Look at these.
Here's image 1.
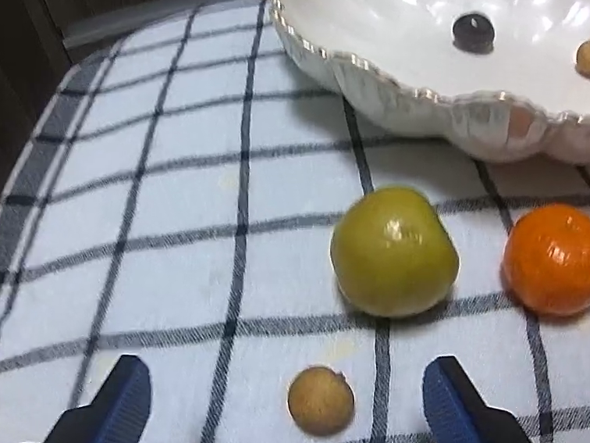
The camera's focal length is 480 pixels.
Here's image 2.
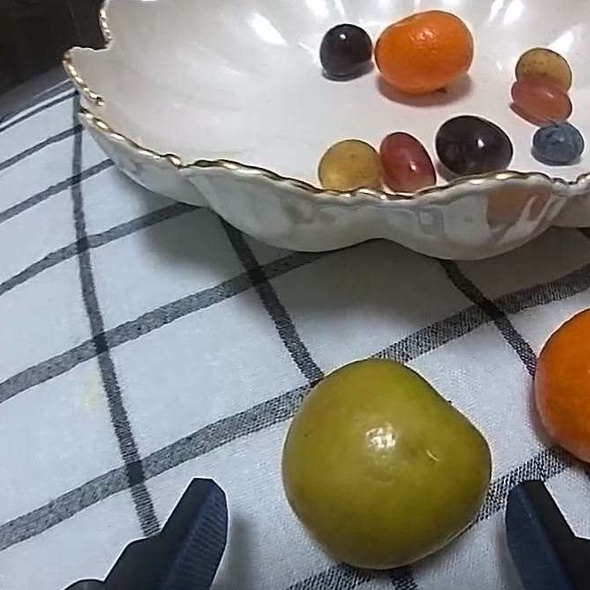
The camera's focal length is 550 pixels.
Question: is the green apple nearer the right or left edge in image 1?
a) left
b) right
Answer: b

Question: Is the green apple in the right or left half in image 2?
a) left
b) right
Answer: b

